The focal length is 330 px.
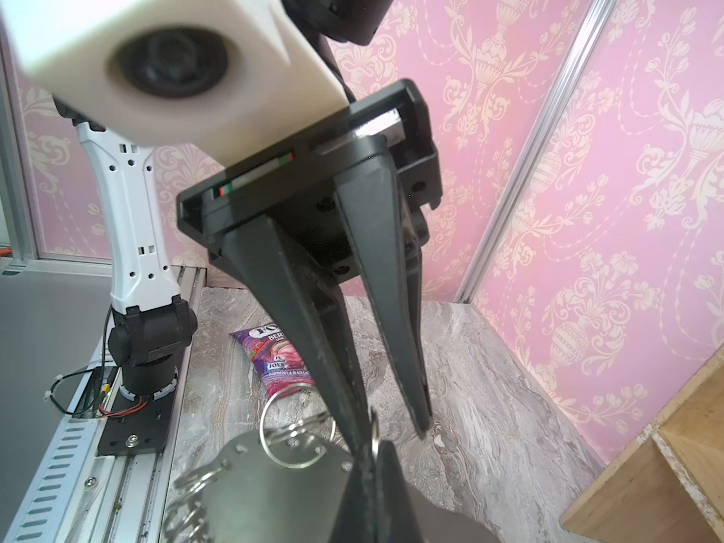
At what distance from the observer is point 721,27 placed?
520 millimetres

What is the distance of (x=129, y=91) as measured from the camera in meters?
0.066

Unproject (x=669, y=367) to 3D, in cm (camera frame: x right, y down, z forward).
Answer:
(52.5, 15.2, 54.5)

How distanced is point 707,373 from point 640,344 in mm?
282

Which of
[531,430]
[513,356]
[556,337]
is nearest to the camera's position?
[531,430]

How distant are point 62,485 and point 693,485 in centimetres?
66.6

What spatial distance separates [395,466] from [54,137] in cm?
77.1

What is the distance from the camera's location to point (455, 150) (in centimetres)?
79.2

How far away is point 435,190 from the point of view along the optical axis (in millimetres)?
154

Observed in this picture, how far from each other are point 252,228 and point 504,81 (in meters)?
0.815

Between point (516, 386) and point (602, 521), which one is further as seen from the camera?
point (516, 386)

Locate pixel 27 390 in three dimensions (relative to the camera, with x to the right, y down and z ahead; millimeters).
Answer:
(-431, 144, 449)

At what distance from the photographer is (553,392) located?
743mm

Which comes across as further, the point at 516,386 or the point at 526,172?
the point at 526,172

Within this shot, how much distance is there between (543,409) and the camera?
2.261 feet

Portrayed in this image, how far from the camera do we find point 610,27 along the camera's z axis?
69.2cm

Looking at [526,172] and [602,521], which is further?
[526,172]

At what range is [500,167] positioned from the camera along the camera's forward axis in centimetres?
84.8

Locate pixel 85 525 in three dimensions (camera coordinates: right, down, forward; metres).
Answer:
(-0.283, 0.245, 0.355)

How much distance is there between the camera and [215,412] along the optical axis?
49.2 centimetres

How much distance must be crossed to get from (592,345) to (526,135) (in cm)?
49.2

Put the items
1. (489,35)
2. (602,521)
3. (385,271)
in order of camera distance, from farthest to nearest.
(489,35)
(602,521)
(385,271)

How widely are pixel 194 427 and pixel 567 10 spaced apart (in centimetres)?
101.6
